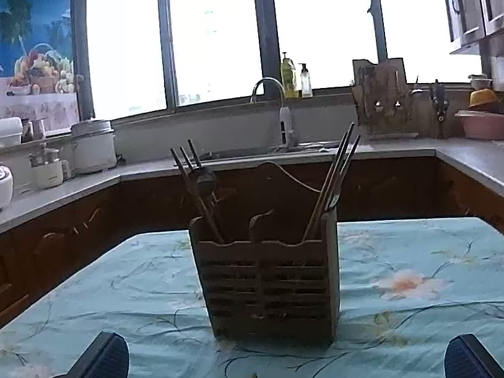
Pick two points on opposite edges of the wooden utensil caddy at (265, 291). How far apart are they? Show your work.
Actual span: about 12.9 cm
Endpoints: (262, 213), (267, 338)
Span in the image = sqrt((267 - 262)^2 + (338 - 213)^2) = 125 px
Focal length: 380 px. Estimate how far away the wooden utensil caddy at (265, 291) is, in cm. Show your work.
Depth = focal length * actual span / span in the image = 380 * 12.9 / 125 = 39.2 cm
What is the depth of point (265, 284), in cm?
36.4
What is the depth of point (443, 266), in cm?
49.1
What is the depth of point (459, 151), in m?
1.19
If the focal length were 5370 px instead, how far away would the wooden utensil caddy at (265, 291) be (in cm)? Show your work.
Depth = focal length * actual span / span in the image = 5370 * 12.9 / 125 = 554.2 cm
